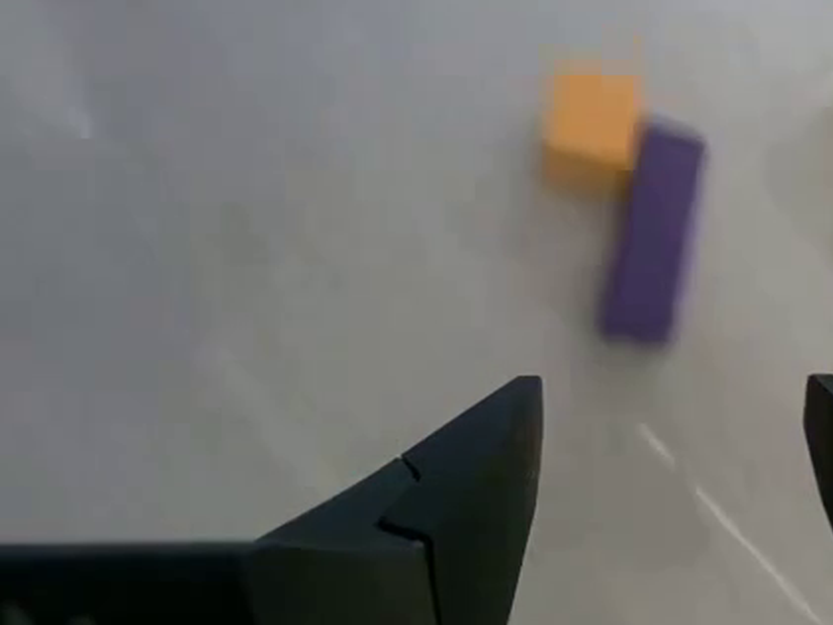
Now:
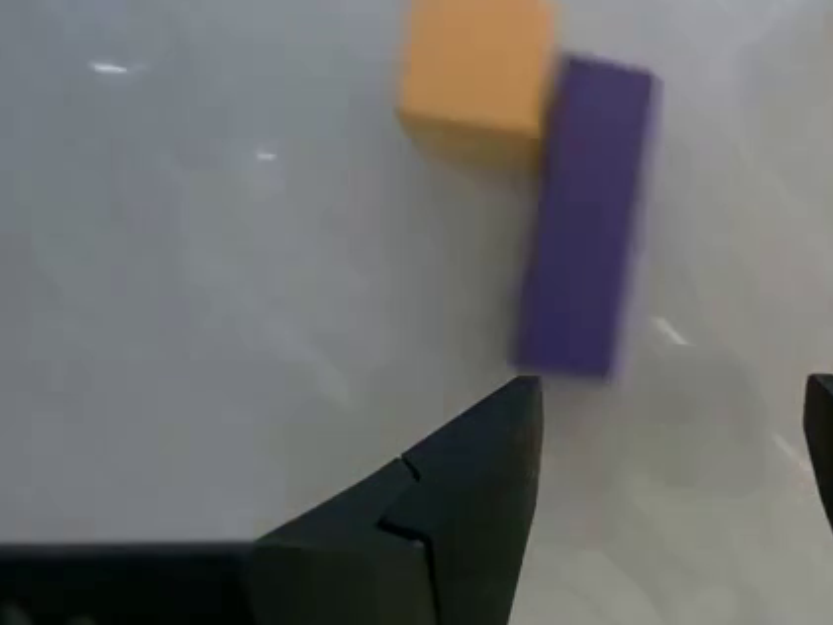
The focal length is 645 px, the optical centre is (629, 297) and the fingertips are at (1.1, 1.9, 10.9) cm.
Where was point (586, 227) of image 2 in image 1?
[657, 234]
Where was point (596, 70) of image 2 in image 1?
[668, 133]
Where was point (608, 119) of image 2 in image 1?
[673, 166]
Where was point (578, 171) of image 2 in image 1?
[653, 196]
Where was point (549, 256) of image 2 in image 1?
[630, 250]
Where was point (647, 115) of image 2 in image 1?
[700, 167]
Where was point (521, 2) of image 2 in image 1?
[624, 84]
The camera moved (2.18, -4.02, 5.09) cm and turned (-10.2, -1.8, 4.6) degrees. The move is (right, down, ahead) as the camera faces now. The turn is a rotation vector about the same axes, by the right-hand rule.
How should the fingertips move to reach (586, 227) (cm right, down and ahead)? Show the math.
Match in image 1: (657, 234)
Lens distortion: small
Without the rotation = (657, 234) rotated by (10.2, 1.8, -4.6) degrees = (669, 112)
Disparity in y = 112 - 227 = -115 px
Pixels from centre = 112 - 297 = -185 px
Depth = (focal length * move down - pixels from centre * move ahead) / disparity = (645 * (-4.02) - (-185) * 5.09) / (-115) = (-2592.9 - (-941.65)) / (-115) = -1651.25 / (-115) = 14.4 cm
Right of the camera = (x - centre x) * depth / focal length = (586 - 629) * 14.4 / 645 = -1.0 cm
Down from the camera = (y - centre y) * depth / focal length = (227 - 297) * 14.4 / 645 = -1.6 cm
From the fingertips = (right, down, depth) - fingertips = (-1.0, -1.6, 14.4) - (1.1, 1.9, 10.9) = (-2.1, -3.5, 3.5) cm
Is that point where the fingertips would close? no
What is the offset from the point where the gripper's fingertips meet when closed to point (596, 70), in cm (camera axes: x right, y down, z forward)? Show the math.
Match in image 1: (668, 133)
Lens distortion: small
Without the rotation = (668, 133) rotated by (10.2, 1.8, -4.6) degrees = (673, -1)
Disparity in x = 673 - 596 = 77 px
Pixels from centre = 673 - 629 = 44 px
Depth = (focal length * move right - pixels from centre * move ahead) / disparity = (645 * 2.18 - 44 * 5.09) / 77 = (1406.1 - 223.96) / 77 = 1182.14 / 77 = 15.4 cm
Right of the camera = (x - centre x) * depth / focal length = (596 - 629) * 15.4 / 645 = -0.8 cm
Down from the camera = (y - centre y) * depth / focal length = (70 - 297) * 15.4 / 645 = -5.4 cm
From the fingertips = (right, down, depth) - fingertips = (-0.8, -5.4, 15.4) - (1.1, 1.9, 10.9) = (-1.9, -7.3, 4.5) cm
Is that point where the fingertips would close? no
